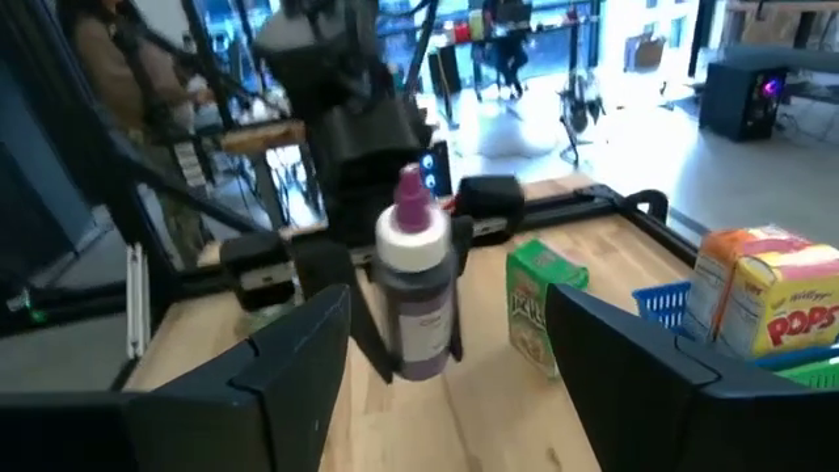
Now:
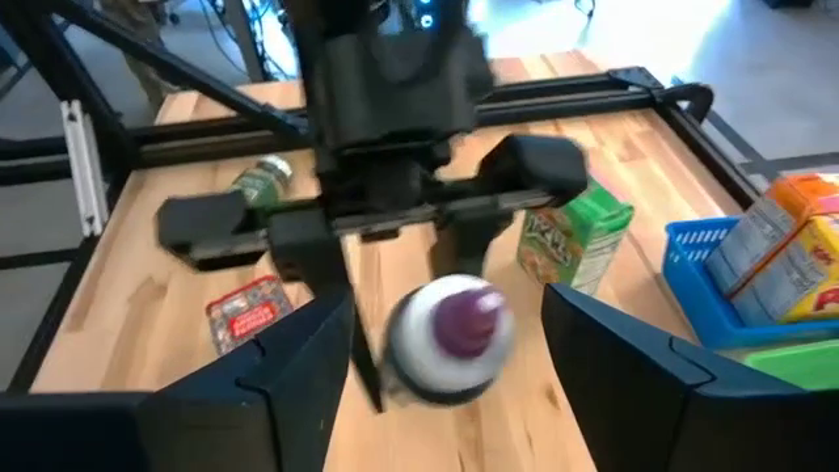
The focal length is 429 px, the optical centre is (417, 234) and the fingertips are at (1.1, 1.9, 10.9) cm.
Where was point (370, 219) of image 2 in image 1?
[369, 248]
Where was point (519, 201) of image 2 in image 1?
[482, 226]
